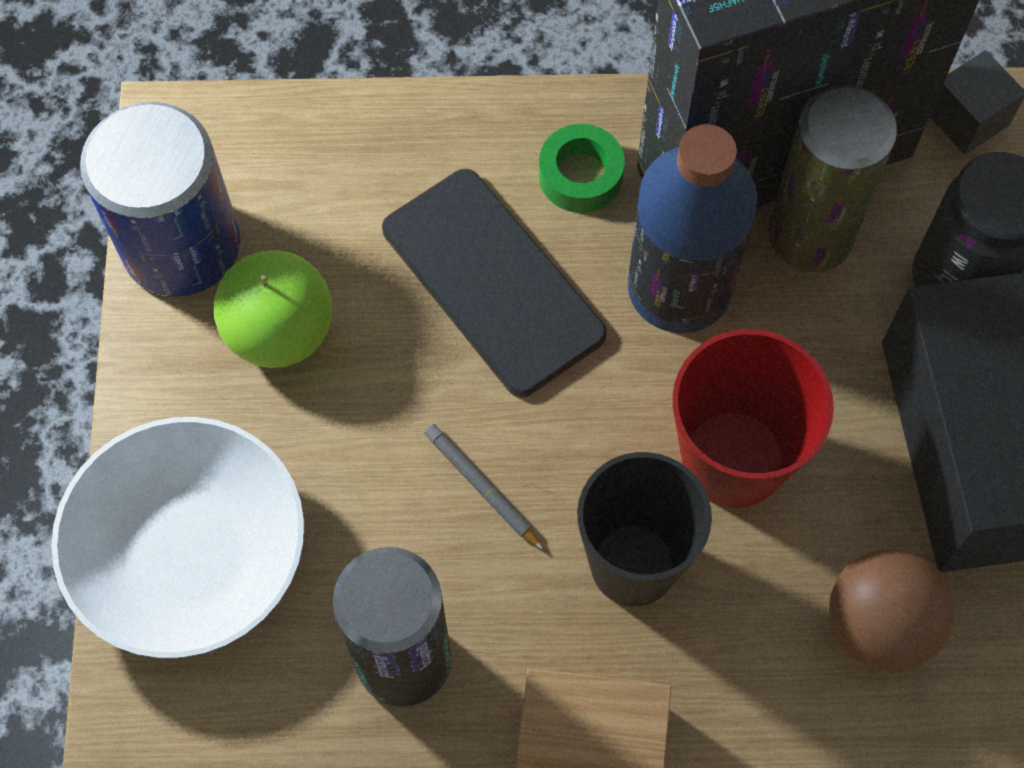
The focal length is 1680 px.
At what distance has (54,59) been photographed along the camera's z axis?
85.31 inches

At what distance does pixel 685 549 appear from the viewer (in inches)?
36.14

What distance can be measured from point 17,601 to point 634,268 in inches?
45.16

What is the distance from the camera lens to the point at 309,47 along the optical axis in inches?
85.53

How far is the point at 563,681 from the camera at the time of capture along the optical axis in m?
0.880

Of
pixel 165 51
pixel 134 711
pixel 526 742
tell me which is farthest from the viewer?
pixel 165 51

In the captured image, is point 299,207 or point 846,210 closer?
point 846,210

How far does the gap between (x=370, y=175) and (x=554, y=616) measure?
1.005 feet

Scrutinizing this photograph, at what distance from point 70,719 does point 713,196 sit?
45.3 cm

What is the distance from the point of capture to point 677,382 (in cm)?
90.5

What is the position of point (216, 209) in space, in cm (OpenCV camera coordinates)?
(-17.0, -10.1, 96.5)

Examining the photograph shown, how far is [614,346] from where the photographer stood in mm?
1010

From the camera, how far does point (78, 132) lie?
2.125m

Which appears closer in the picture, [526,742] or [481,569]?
[526,742]

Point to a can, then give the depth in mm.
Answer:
(162, 198), 925 mm

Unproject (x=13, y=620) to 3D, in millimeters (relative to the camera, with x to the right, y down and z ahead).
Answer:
(-560, 266, 1881)

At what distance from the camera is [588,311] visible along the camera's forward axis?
101.0 centimetres

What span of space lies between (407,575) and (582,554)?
17.0 cm
